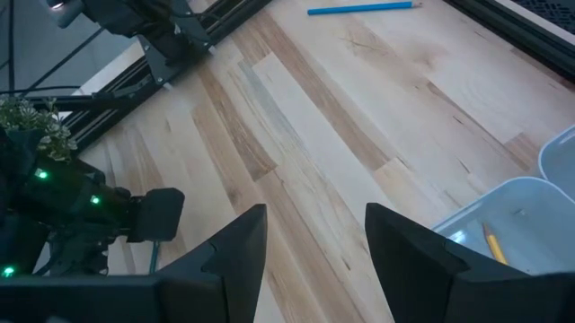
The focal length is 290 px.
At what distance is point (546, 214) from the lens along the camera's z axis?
0.779ft

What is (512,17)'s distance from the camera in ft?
1.11

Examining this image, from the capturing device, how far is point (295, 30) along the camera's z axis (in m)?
0.48

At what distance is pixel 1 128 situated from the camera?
240mm

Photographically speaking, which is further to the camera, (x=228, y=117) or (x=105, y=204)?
(x=228, y=117)

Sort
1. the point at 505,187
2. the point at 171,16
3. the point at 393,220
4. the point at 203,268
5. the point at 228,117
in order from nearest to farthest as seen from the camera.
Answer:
the point at 203,268, the point at 393,220, the point at 505,187, the point at 228,117, the point at 171,16

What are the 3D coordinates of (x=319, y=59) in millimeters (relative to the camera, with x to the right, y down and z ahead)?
(47, -156, 440)

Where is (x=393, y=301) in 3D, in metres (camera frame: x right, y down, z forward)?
(0.031, 0.040, 0.084)

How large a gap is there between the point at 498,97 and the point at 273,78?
0.30 m

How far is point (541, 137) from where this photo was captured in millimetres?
300

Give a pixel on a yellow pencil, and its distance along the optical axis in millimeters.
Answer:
(491, 242), 282 millimeters

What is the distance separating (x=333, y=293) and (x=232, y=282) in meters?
0.29

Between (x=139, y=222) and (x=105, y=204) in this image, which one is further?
(x=139, y=222)

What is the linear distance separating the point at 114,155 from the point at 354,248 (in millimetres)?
459

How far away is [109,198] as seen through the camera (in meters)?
0.32

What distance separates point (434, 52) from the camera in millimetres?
377

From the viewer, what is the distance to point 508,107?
32.2cm

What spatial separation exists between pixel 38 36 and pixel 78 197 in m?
3.74
